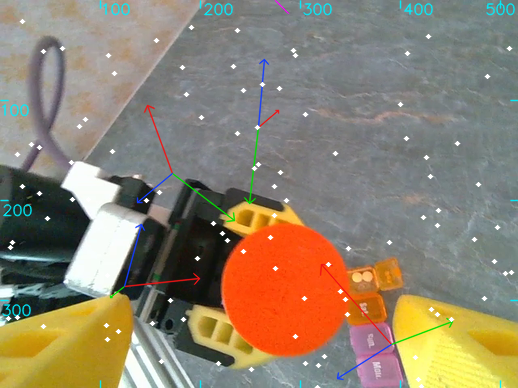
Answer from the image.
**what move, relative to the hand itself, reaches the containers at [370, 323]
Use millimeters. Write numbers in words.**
One hundred eleven millimetres to the right, then one hundred ninety millimetres down, then one hundred sixty-one millimetres forward

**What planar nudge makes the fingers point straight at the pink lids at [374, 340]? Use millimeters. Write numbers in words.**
One hundred twelve millimetres to the right, then two hundred millimetres down

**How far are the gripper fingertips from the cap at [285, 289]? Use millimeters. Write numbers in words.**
Twenty-six millimetres

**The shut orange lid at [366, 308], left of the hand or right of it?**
Right

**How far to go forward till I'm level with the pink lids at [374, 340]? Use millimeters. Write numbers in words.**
One hundred fifty millimetres

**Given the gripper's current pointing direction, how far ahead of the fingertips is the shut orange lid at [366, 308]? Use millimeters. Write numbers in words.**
One hundred seventy-two millimetres

